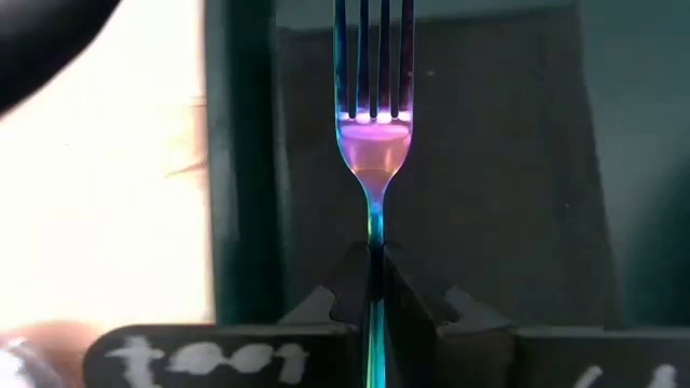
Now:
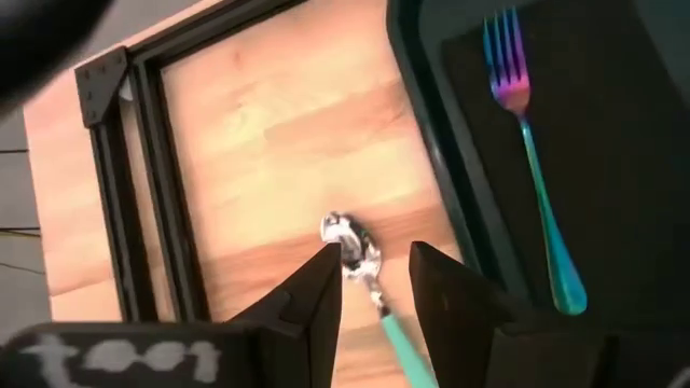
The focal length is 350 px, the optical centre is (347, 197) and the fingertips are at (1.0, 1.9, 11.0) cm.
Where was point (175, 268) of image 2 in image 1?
out of view
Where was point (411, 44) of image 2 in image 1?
[242, 23]
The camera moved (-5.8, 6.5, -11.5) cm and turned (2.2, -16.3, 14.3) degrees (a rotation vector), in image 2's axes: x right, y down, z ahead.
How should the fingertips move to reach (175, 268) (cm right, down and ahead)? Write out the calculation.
Match in image 1: out of view, so can't triangulate
Estimated depth ≈ 29.8 cm
Right of the camera ≈ -14.8 cm
Down from the camera ≈ 6.1 cm
From the fingertips = (right, down, depth) − fingertips = (-14.8, 6.1, 29.8) − (1.0, 1.9, 11.0) = (-15.8, 4.2, 18.8) cm
Between the fingers? no
